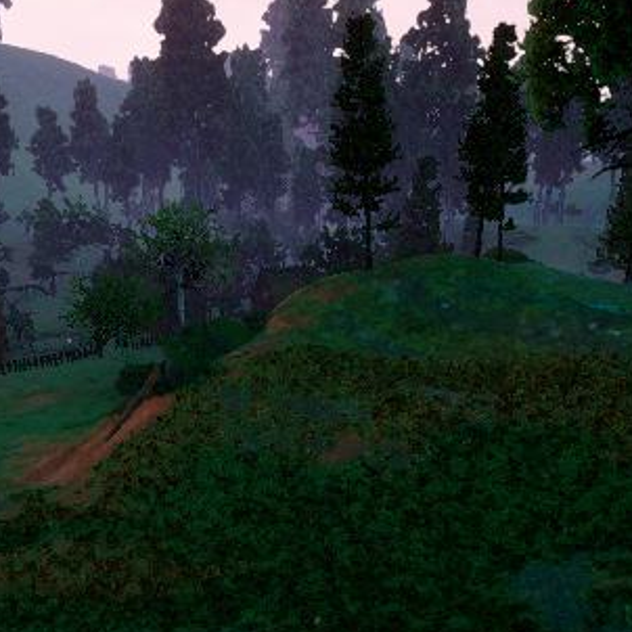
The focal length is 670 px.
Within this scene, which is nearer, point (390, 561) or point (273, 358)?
point (390, 561)

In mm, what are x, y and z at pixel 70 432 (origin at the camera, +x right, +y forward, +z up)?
(-16444, 48839, -8280)

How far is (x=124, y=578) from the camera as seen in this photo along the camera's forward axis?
81.0 ft

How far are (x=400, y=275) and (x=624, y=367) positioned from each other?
1781 centimetres

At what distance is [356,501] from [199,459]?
9.00 m

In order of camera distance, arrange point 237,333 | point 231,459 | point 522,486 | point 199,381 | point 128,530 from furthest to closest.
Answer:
point 237,333, point 199,381, point 231,459, point 128,530, point 522,486

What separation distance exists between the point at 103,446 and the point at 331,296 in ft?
55.3

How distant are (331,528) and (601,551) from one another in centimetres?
1011

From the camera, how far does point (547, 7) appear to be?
14.9 metres

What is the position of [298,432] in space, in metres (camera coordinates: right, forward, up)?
(-0.67, 31.31, -5.52)

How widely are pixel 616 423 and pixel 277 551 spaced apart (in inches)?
539

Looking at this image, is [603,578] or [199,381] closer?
[603,578]

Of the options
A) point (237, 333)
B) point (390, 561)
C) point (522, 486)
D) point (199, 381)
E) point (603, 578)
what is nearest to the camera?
point (603, 578)

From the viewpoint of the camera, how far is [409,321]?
4343 cm

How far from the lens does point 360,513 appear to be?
24.4 metres

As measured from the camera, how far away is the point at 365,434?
29.9m

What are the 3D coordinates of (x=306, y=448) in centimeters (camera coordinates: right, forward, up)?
(-28, 3009, -608)

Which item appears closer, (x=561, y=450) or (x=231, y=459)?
(x=561, y=450)

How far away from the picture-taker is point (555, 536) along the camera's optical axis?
19.1 m

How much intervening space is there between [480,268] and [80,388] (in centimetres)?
3887

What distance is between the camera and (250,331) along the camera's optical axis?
43570 millimetres

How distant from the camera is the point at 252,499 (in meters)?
27.8

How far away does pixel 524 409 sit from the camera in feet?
90.1
